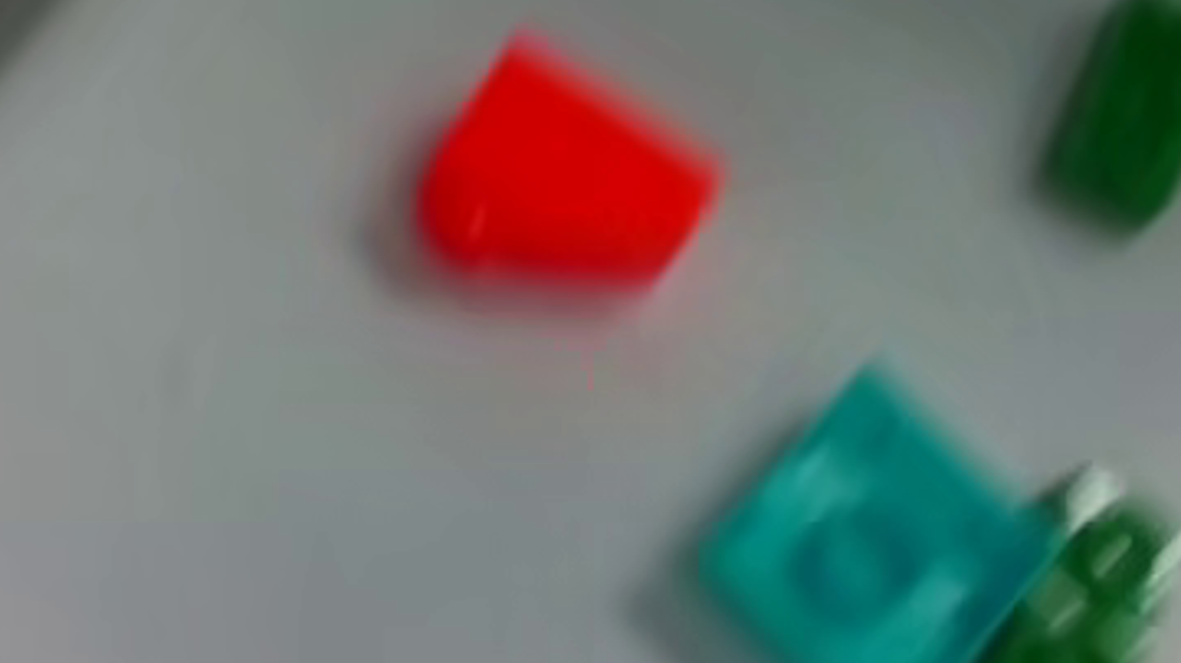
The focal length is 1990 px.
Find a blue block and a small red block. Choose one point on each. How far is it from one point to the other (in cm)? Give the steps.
Blue block: at (870, 556), depth: about 23.9 cm
Small red block: at (559, 178), depth: about 24.1 cm
Offset across the image: about 5.8 cm
Depth offset = 24.1 - 23.9 = 0.2 cm
Straight-line distance = sqrt(offset across the image^2 + depth offset^2) = sqrt(5.8^2 + 0.2^2) = 5.8 cm
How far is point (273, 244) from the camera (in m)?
0.246
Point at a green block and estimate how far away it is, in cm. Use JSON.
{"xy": [1139, 103], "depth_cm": 26.9}
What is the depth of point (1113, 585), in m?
0.245
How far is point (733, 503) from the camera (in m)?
0.247
